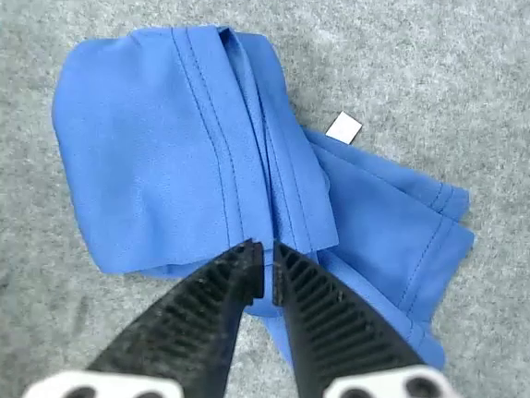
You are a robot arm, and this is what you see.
| the small white tag at x=344, y=127 grip opening | 1.5 cm |
